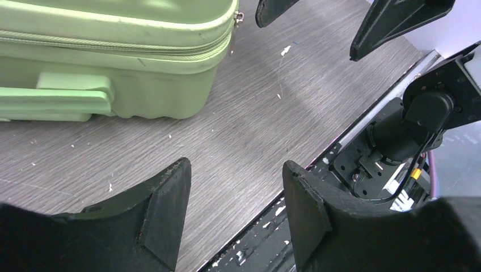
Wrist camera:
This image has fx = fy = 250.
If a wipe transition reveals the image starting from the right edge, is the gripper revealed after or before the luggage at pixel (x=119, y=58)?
Before

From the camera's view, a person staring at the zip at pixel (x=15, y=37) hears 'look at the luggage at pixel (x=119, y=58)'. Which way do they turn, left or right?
Right

